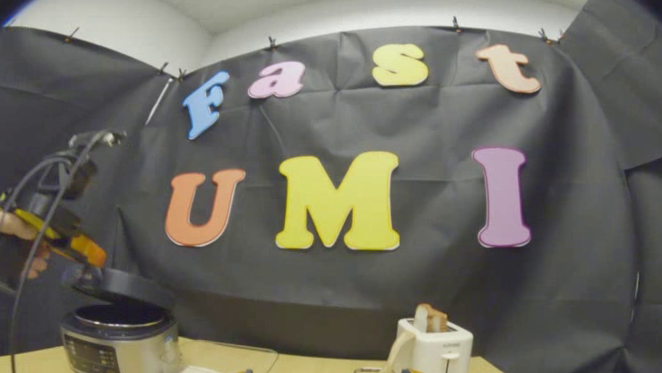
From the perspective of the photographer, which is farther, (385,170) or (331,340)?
(385,170)

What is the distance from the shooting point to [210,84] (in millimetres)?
1273

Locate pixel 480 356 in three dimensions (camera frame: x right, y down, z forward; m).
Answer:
(0.429, 0.494, 0.612)

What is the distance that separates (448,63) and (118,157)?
139.2cm

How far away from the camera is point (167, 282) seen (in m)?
0.879

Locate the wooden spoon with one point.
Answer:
(393, 352)

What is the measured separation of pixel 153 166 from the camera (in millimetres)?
1121

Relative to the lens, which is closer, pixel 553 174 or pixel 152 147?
pixel 553 174

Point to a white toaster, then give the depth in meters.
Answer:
[436, 350], 0.428 meters

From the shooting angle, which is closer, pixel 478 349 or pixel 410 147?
pixel 478 349

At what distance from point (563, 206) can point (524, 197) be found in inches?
5.29

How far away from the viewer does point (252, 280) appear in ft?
2.663

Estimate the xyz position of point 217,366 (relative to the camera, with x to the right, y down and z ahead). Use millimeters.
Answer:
(-287, 479, 557)

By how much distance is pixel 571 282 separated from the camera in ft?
1.937

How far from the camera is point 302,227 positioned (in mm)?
845

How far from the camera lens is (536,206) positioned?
0.696 m

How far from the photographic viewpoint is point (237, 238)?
0.885 metres

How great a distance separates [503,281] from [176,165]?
1242 mm

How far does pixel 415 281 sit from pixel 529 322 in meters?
0.365
